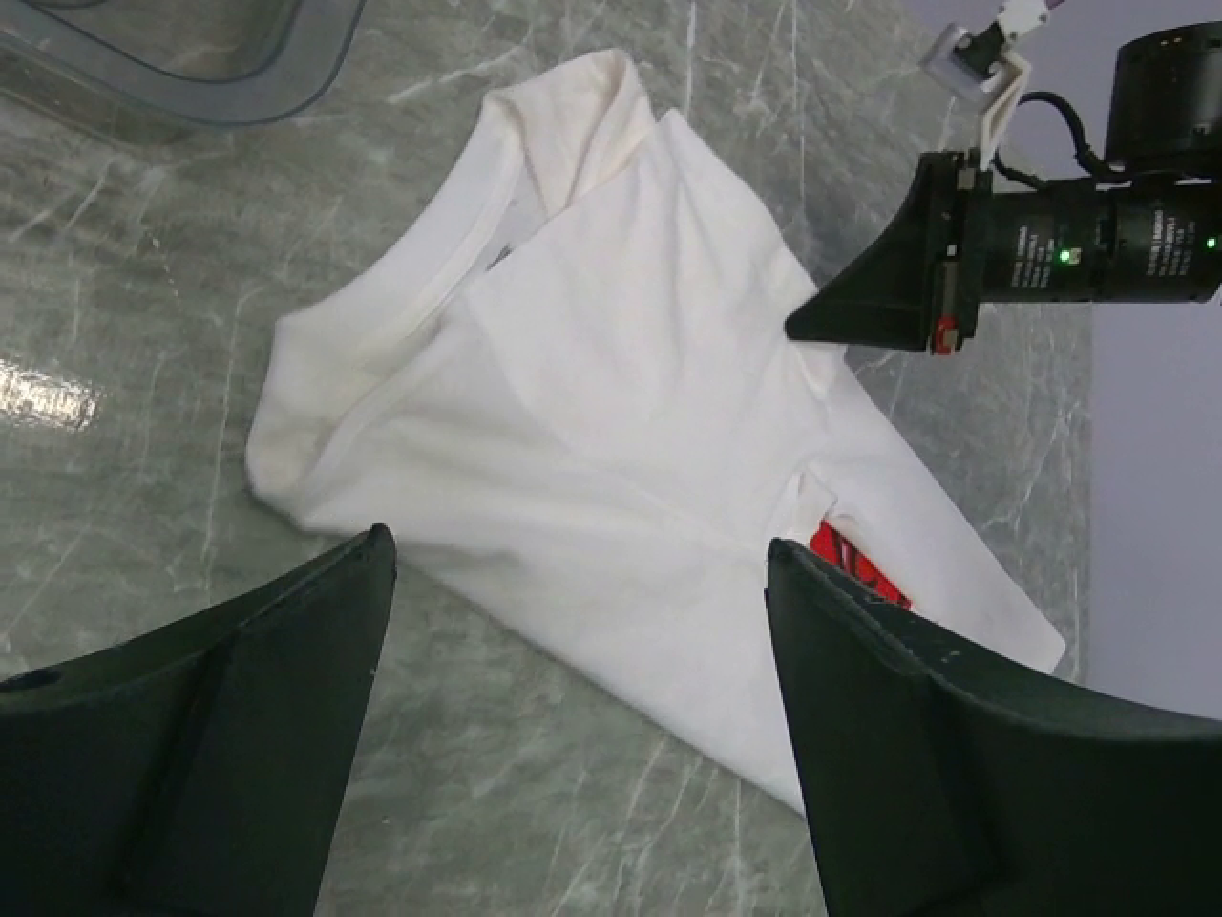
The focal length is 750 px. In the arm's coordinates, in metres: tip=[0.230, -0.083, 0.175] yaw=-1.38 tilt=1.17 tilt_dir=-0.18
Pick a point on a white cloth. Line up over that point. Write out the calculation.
White cloth: at (562, 390)
Spot straight below the gripper: (301, 559)
Gap right in the image ≈ 0.106 m
Gap up in the image ≈ 0.079 m
Image right, in the arm's axes = (cos(yaw), sin(yaw)) = (cos(-1.38), sin(-1.38)) = (0.190, -0.982)
Image up, in the arm's axes = (-sin(yaw), cos(yaw)) = (0.982, 0.190)
Move = gap right × image right + gap up × image up = 0.106 × (0.190, -0.982) + 0.079 × (0.982, 0.190) = (0.098, -0.089) m
New position = tip + move = (0.230, -0.083) + (0.098, -0.089) = (0.328, -0.172) m
Distance to move = √(0.098² + (-0.089)²) = 0.132 m
Lined up before moving (within 0.02 m)? 0.132 ≥ 0.02, so no
